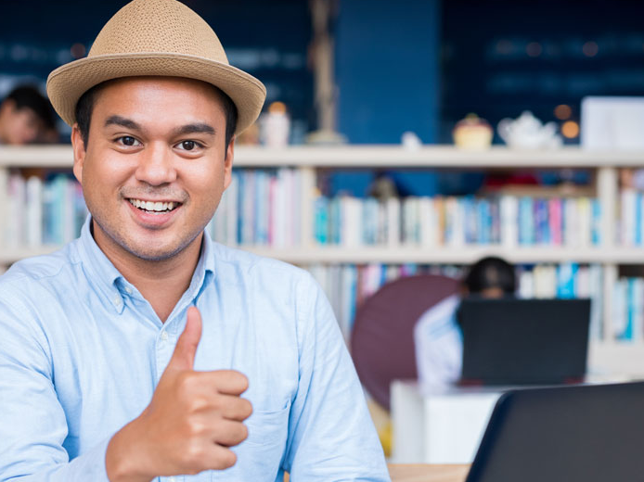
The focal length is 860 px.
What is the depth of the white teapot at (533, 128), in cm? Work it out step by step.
Endpoints: (497, 129), (557, 129)
Real size ~ 27.0 cm
Size in the image = 557 - 497 = 60 px
Distance = focal length * real size / size in the image = 860 * 27.0 / 60 = 387.0 cm
